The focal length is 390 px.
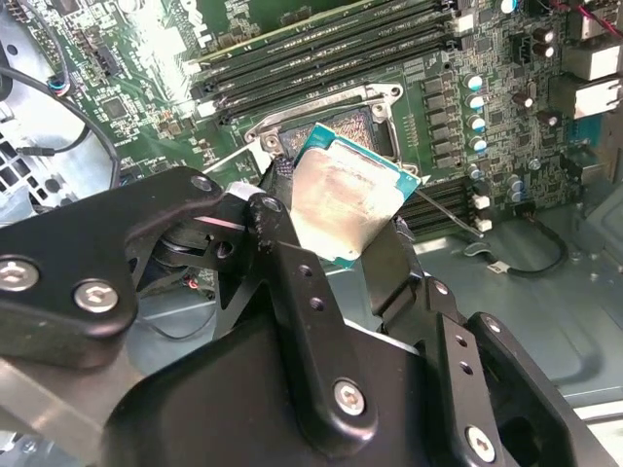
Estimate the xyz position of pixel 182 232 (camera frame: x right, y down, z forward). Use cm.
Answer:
(-3.3, 0.0, 10.0)

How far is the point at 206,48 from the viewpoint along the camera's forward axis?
0.721 feet

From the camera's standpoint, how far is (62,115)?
0.833ft

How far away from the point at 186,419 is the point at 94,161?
269 mm

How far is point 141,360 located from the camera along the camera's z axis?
0.295 metres

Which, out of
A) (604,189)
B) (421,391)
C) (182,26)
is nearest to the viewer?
(421,391)

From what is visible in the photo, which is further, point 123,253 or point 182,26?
point 182,26

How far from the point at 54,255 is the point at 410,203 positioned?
0.244 m

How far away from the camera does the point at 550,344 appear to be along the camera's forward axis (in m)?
0.206

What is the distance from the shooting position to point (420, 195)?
0.818ft

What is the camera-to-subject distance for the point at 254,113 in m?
0.241

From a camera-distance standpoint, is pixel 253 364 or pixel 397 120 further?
pixel 397 120

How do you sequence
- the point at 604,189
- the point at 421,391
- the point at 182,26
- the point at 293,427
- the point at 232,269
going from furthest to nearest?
the point at 604,189 > the point at 182,26 > the point at 232,269 > the point at 421,391 > the point at 293,427

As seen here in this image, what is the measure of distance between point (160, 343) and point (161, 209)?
0.250 metres

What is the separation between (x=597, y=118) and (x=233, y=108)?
22.0 cm

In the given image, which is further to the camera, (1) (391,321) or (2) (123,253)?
(1) (391,321)

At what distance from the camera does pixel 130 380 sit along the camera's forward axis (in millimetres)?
61

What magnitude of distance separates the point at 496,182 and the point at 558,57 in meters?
0.083

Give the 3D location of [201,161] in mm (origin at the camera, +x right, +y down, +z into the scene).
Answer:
(-73, -47, 260)

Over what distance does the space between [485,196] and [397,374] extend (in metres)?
0.207

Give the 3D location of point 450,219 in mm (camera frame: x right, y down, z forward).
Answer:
(104, -9, 285)

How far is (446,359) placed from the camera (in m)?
0.085

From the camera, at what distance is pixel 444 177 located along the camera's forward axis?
267 mm
